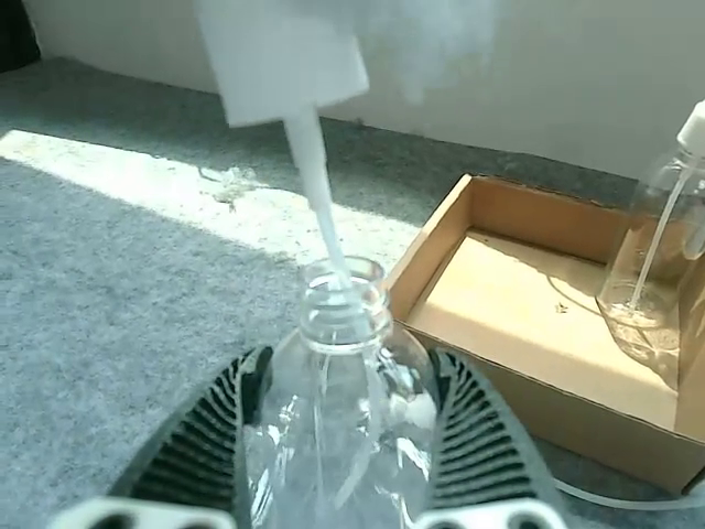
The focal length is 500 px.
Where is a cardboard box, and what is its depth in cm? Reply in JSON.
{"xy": [498, 280], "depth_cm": 31.2}
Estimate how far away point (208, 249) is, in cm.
33.7
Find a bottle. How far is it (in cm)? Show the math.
Location: (338, 445)
Edge pixels: (261, 392), (436, 392)
Size in pixels = 436 - 261 = 175 px
True size ≈ 4.1 cm
Distance from the camera = focal length · true size / size in pixels = 500 · 4.1 / 175 = 11.7 cm
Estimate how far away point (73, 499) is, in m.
0.207
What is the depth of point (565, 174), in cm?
42.0
